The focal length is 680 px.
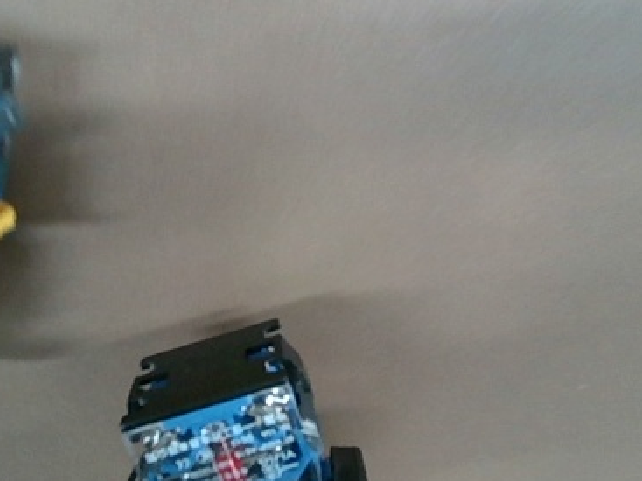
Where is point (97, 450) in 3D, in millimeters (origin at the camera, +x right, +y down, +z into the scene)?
(-59, 55, 175)

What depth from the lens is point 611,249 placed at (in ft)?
0.578

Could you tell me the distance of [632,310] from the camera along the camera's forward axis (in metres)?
0.182

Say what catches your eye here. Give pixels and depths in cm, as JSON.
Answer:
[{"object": "button", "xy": [228, 460], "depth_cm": 12.6}]

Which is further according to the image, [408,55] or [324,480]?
[408,55]

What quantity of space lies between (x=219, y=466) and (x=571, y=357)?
0.343 ft

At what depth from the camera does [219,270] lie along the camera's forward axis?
0.541 ft

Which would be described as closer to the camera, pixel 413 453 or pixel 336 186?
pixel 336 186

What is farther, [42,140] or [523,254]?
[523,254]

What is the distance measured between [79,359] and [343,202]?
0.077 meters

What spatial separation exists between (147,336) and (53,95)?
0.062m

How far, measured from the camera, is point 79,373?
6.64 inches

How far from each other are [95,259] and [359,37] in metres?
0.081

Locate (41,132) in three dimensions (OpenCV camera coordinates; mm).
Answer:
(-64, -25, 151)

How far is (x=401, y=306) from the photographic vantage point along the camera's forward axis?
0.174 m

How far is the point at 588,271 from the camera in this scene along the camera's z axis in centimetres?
17.7

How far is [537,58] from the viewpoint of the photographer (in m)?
0.159

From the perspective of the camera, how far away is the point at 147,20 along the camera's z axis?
14.6 cm
